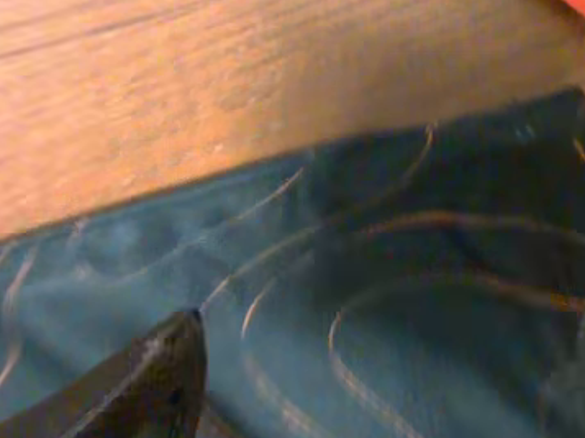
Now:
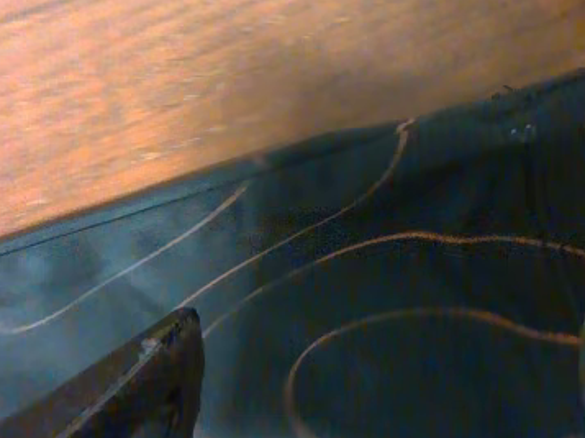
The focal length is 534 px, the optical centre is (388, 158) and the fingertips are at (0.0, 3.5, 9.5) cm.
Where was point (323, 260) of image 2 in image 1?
[363, 232]
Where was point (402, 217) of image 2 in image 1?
[427, 200]
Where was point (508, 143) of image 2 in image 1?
[513, 144]
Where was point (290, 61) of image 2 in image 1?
[337, 72]
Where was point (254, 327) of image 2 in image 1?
[307, 284]
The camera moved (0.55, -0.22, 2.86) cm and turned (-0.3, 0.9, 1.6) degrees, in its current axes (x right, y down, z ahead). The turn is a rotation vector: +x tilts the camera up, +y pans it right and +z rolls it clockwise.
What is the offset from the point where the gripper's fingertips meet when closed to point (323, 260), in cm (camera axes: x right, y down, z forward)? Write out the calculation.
Same point in image 1: (363, 232)
Lens distortion: small
With the camera's turn undone = (363, 232) rotated by (0.3, -0.9, -1.6) degrees = (357, 230)
Parallax in x = 357 - 323 = 34 px
Pixels from centre = 357 - 388 = -31 px
Depth = (focal length * move right - pixels from centre * move ahead) / parallax = (534 * 0.55 - (-31) * 2.86) / 34 = (293.7 - (-88.66)) / 34 = 382.36 / 34 = 11.2 cm
Right of the camera = (x - centre x) * depth / focal length = (323 - 388) * 11.2 / 534 = -1.4 cm
Down from the camera = (y - centre y) * depth / focal length = (260 - 158) * 11.2 / 534 = 2.1 cm
Offset = (right, down, depth) - fingertips = (-1.4, 2.1, 11.2) - (0.0, 3.5, 9.5) = (-1.4, -1.4, 1.7) cm
Is that point where the fingertips would close? no
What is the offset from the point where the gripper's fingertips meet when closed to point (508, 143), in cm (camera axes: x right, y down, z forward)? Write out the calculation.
Same point in image 1: (513, 144)
Lens distortion: small
With the camera's turn undone = (513, 144) rotated by (0.3, -0.9, -1.6) degrees = (504, 138)
Parallax in y = 138 - 143 = -5 px, too small to triangulate
Estimated depth ~ 11.8 cm
Right of the camera = (x - centre x) * depth / focal length = (508 - 388) * 11.8 / 534 = 2.7 cm
Down from the camera = (y - centre y) * depth / focal length = (143 - 158) * 11.8 / 534 = -0.3 cm
Offset = (right, down, depth) - fingertips = (2.7, -0.3, 11.8) - (0.0, 3.5, 9.5) = (2.7, -3.8, 2.3) cm
Is that point where the fingertips would close? no
